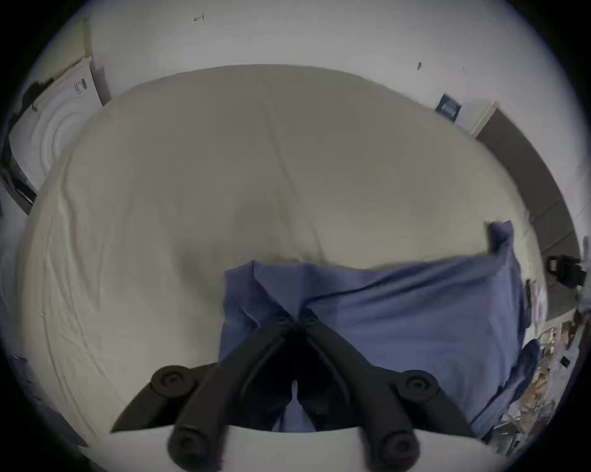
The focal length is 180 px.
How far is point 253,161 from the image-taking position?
17.8cm

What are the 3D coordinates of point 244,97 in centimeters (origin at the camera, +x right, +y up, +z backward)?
(-8.7, 23.8, -23.3)

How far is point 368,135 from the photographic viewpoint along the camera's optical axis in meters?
0.222

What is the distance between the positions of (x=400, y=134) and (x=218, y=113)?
1.007ft

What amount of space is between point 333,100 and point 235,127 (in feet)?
0.659

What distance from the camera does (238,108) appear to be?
21.2cm

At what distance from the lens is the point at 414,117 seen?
333mm

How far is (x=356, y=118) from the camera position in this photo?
24.1 cm

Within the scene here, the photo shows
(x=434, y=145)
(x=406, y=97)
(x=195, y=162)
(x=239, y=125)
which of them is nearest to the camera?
(x=195, y=162)

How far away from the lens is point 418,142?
0.823ft

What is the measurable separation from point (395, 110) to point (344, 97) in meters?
0.149

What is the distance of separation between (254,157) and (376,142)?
0.173 m

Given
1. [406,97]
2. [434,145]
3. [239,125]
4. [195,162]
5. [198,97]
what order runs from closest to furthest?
[195,162] < [239,125] < [198,97] < [434,145] < [406,97]

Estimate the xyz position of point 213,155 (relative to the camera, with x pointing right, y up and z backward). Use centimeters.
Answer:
(-9.4, 9.2, -17.4)

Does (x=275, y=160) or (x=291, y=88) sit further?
(x=291, y=88)

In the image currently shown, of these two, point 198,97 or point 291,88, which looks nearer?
point 198,97

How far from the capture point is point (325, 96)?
27.2 centimetres

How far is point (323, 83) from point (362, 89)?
0.429 ft

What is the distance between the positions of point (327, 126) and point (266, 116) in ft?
0.284

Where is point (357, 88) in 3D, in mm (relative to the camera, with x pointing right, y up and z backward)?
(178, 429, -371)

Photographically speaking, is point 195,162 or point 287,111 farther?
point 287,111

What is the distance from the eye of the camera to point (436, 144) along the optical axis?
0.274m

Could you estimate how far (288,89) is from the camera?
27.2cm
